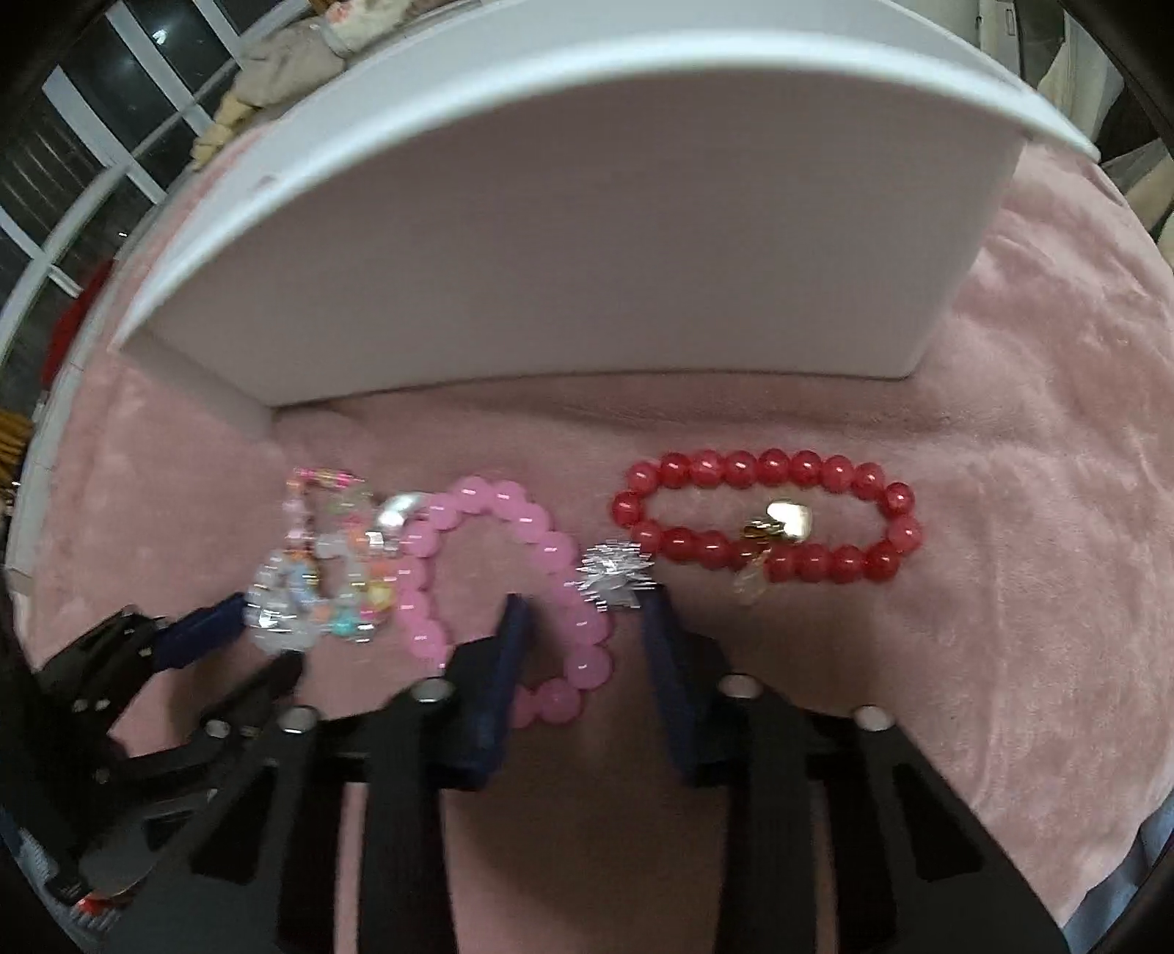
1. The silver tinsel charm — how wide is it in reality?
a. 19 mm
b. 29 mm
a. 19 mm
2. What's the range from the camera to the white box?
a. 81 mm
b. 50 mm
a. 81 mm
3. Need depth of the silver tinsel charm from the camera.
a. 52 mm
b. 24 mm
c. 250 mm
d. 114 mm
d. 114 mm
